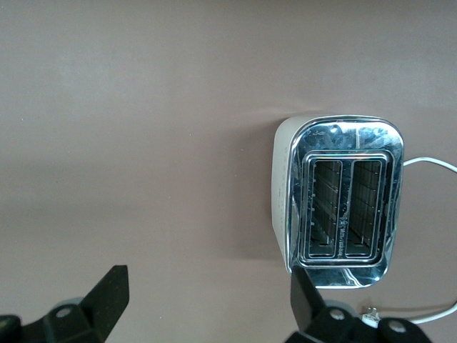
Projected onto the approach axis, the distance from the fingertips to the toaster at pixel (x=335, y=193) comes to 21.9 centimeters.
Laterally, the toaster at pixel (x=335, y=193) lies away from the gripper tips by 15.8 centimeters right.
